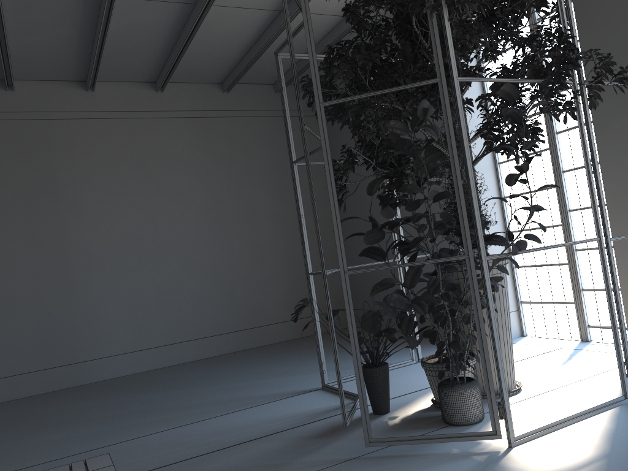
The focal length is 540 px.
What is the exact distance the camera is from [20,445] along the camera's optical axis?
4873 mm

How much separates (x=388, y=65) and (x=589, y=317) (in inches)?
140

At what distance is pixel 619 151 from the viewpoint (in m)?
4.64

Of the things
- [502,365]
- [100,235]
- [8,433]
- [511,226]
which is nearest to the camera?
[502,365]

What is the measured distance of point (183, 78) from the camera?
842 cm

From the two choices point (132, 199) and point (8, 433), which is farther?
point (132, 199)

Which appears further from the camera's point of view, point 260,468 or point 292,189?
point 292,189

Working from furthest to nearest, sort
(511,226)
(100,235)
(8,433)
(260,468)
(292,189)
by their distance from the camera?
(292,189), (100,235), (511,226), (8,433), (260,468)

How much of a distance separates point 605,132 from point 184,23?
15.8 ft

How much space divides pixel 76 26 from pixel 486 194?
5.17 metres

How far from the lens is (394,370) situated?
5.71 m

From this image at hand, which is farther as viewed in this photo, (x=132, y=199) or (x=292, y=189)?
(x=292, y=189)

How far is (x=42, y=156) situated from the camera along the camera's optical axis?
7618 mm

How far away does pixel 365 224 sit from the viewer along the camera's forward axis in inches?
344

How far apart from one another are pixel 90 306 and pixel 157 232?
55.7 inches

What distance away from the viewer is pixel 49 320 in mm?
7454

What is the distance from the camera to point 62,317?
7523 millimetres

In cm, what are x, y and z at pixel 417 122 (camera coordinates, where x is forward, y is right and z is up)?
(315, 60, 65)

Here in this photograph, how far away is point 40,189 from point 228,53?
3.24 metres

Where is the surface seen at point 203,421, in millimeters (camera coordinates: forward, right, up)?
(4787, -969, -1638)

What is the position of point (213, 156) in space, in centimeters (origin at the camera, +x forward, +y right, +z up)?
(871, -162, 127)

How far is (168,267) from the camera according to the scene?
8228mm

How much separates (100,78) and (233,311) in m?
4.02
